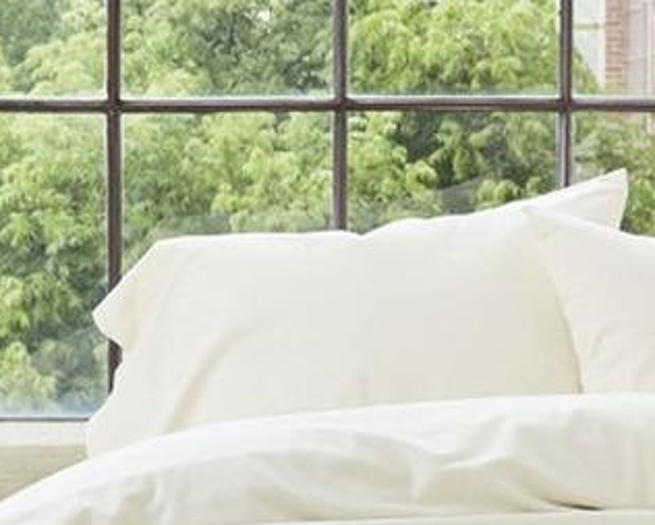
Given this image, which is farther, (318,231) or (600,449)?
(318,231)

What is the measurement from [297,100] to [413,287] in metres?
0.73

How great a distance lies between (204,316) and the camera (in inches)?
124

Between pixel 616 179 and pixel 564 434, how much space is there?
1.10 meters

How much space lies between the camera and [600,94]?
12.5 ft

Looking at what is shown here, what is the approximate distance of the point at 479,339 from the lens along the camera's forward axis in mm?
3091

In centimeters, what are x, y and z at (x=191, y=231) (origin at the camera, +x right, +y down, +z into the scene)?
(-25, -6, 374)

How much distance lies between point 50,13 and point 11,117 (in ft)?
0.67

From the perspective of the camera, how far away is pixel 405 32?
378 cm

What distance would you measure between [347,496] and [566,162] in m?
1.56

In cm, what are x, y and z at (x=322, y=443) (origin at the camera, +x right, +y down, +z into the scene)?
(-1, 21, 241)

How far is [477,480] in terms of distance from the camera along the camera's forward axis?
2352 millimetres

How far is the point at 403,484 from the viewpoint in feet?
7.73

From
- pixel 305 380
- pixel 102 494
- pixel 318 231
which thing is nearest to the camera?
pixel 102 494

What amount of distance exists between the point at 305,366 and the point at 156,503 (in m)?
0.76

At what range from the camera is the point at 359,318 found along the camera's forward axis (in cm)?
309

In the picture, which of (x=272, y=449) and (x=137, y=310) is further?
(x=137, y=310)

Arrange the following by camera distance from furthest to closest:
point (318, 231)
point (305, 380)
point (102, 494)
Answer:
point (318, 231) > point (305, 380) > point (102, 494)

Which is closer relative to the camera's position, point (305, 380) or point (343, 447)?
point (343, 447)

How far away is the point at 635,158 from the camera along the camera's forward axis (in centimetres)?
380

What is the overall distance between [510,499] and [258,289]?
882 millimetres

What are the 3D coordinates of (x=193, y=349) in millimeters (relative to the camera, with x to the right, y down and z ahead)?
(-205, 134, 3132)

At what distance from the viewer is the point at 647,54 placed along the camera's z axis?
3.81 meters
